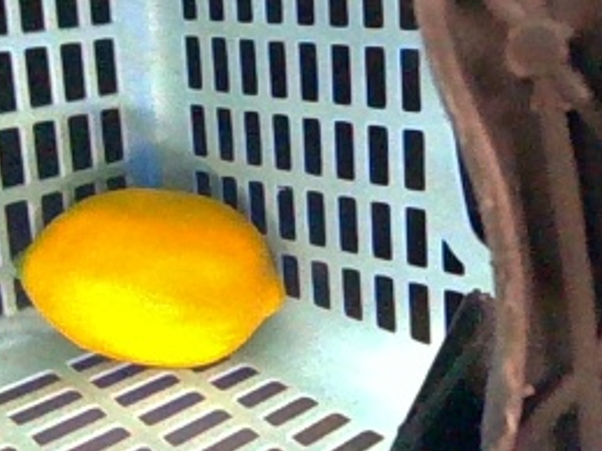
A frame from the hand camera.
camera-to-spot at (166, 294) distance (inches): 13
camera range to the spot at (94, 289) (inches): 13
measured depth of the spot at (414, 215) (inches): 12
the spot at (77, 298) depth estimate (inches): 13
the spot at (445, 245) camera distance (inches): 12
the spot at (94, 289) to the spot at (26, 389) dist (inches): 2
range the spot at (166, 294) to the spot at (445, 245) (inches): 4
